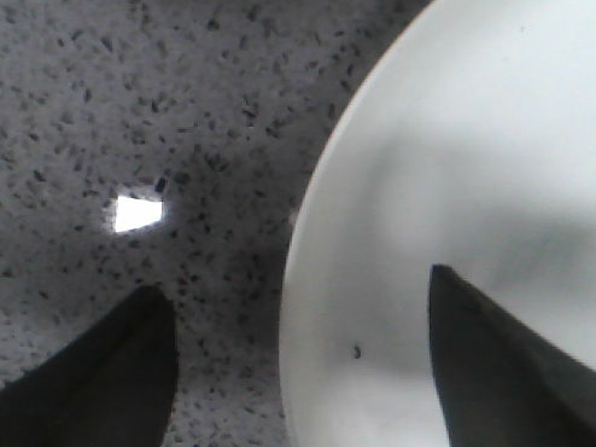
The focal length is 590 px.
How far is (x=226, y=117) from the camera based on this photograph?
0.431 ft

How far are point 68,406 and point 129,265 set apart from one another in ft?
0.206

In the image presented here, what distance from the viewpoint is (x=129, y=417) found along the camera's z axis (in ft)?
0.320

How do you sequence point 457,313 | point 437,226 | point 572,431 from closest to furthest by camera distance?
1. point 572,431
2. point 457,313
3. point 437,226

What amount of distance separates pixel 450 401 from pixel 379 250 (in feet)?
0.120

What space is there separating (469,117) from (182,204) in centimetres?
6.7

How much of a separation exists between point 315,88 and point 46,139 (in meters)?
0.061

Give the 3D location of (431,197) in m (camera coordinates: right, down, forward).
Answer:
(0.030, -0.006, 0.133)

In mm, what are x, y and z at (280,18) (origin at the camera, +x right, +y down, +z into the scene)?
(-4, -45, 127)

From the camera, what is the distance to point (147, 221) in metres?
0.136

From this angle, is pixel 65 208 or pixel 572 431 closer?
pixel 572 431

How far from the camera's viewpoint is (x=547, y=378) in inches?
3.19

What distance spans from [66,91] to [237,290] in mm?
59

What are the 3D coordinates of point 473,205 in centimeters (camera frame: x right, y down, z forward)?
(3.9, -0.4, 13.3)

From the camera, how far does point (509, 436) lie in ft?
0.293

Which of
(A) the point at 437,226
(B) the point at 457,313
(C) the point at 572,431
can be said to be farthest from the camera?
(A) the point at 437,226

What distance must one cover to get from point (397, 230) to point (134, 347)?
0.064 m

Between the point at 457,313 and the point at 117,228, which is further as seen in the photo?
the point at 117,228

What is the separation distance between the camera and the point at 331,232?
0.443 feet

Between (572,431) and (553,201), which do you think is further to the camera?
(553,201)

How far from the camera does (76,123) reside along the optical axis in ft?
0.432

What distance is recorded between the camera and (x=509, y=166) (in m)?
0.131

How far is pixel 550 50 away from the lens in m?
0.125
